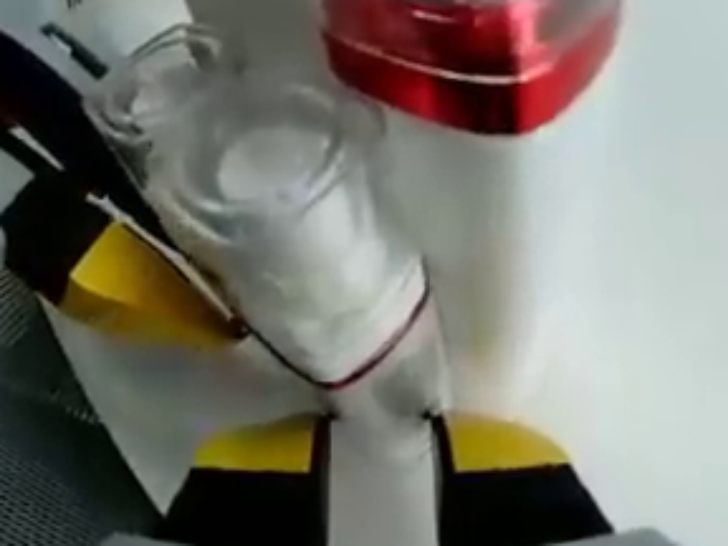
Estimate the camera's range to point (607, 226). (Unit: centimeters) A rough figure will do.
18 cm or so.

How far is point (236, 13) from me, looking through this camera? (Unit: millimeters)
Maybe 88 mm.

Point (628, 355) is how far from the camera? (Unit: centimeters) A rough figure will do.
16 cm, roughly.

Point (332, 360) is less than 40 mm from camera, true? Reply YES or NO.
NO

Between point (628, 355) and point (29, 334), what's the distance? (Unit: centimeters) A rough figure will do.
~26 cm

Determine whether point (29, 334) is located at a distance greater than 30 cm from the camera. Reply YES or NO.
NO

